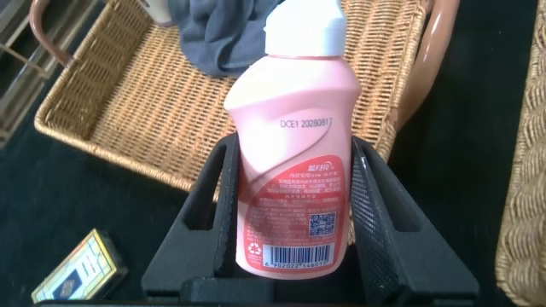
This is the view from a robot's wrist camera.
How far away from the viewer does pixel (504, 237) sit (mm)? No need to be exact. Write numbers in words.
Two hundred three millimetres
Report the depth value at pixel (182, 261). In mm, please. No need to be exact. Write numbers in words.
Seventy millimetres
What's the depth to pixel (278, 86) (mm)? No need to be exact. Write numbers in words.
Ninety-four millimetres
